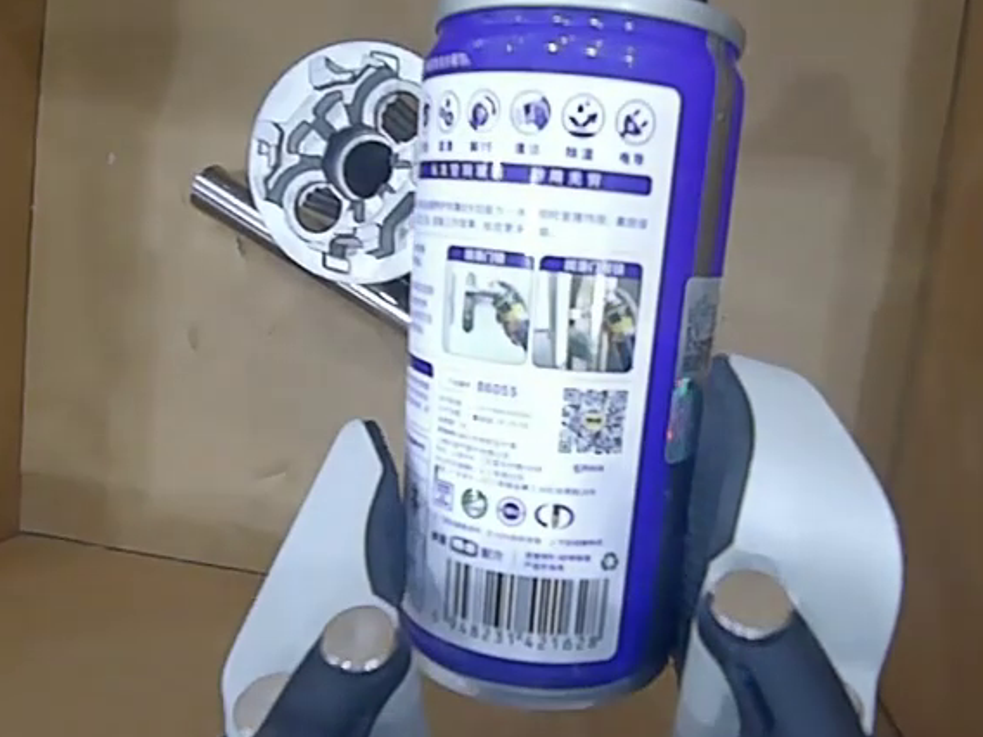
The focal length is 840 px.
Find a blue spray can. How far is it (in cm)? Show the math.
Pixel: (558, 341)
Edge pixels: (411, 251), (719, 279)
Span in pixels = √((719 − 411)² + (279 − 251)²) = 309 px
Real span ≈ 3.9 cm
Distance = focal length × real span / span in pixels = 840 × 3.9 / 309 = 10.6 cm
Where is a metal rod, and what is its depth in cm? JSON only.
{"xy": [225, 196], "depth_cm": 25.1}
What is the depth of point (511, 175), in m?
0.094
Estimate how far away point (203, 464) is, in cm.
27.5
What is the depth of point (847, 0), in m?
0.236
